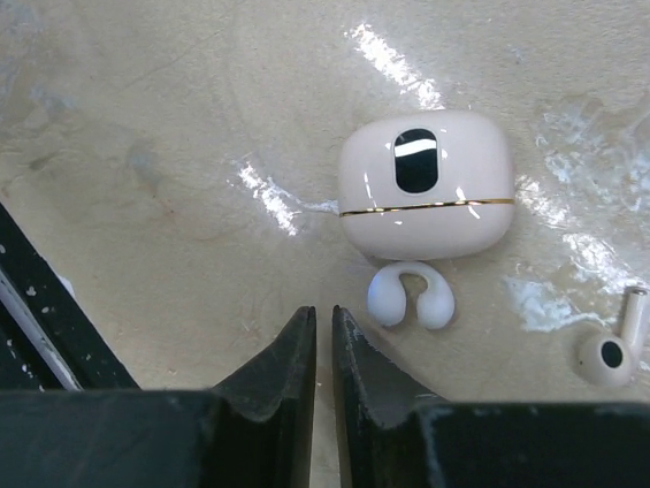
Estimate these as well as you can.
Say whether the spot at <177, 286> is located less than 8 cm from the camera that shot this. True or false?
False
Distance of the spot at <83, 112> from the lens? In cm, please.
20.1 cm
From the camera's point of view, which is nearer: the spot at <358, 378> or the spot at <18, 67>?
The spot at <358, 378>
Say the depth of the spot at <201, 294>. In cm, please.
18.1 cm
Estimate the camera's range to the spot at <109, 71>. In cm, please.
19.7 cm
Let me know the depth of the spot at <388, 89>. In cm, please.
15.9 cm
